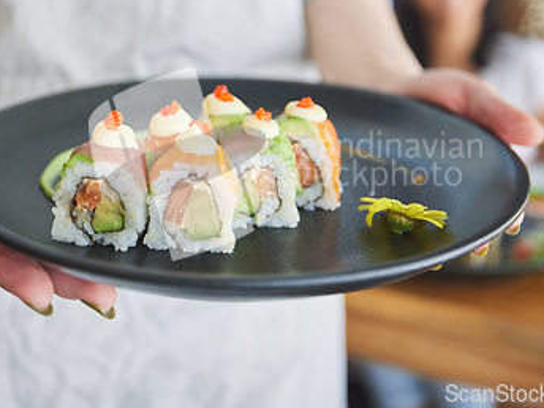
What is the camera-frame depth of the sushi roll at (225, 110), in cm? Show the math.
Opposite edges: (206, 96), (238, 127)
True size parallel to the image plane ≈ 2.0 cm
Size in the image = √((238 - 206)² + (127 - 96)²) = 45 px
Focal length ≈ 1440 px
Distance = focal length × true size / size in the image = 1440 × 2.0 / 45 = 64.0 cm
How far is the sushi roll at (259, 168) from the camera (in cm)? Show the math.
Opposite edges: (247, 116), (293, 228)
True size parallel to the image plane ≈ 5.4 cm
Size in the image = √((293 - 247)² + (228 - 116)²) = 121 px
Distance = focal length × true size / size in the image = 1440 × 5.4 / 121 = 64.3 cm
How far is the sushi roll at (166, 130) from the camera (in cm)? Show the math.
Opposite edges: (192, 117), (146, 164)
True size parallel to the image plane ≈ 2.8 cm
Size in the image = √((192 - 146)² + (164 - 117)²) = 66 px
Distance = focal length × true size / size in the image = 1440 × 2.8 / 66 = 61.1 cm
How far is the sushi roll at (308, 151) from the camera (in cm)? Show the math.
Opposite edges: (301, 98), (329, 210)
True size parallel to the image plane ≈ 5.3 cm
Size in the image = √((329 - 301)² + (210 - 98)²) = 115 px
Distance = focal length × true size / size in the image = 1440 × 5.3 / 115 = 66.4 cm
